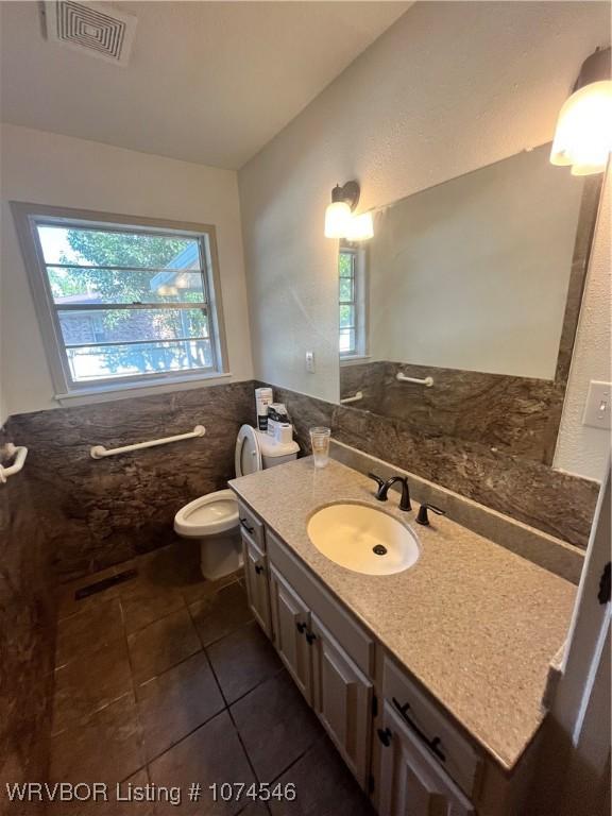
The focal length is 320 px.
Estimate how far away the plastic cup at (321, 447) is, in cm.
156.4
